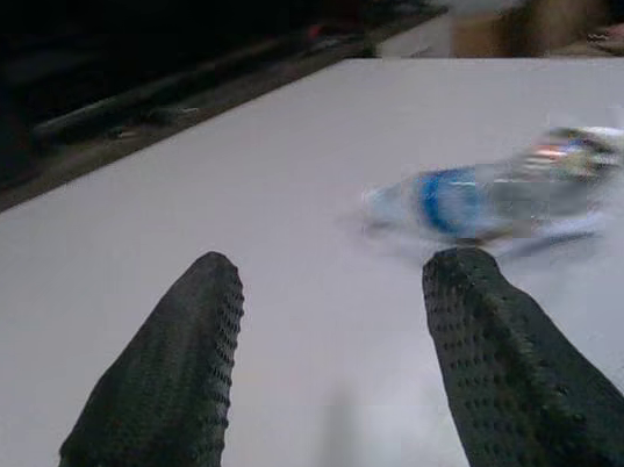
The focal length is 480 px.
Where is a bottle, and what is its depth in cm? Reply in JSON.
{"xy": [553, 182], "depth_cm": 37.6}
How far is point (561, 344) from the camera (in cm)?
6.7
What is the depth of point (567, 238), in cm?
34.9
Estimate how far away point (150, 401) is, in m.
0.060
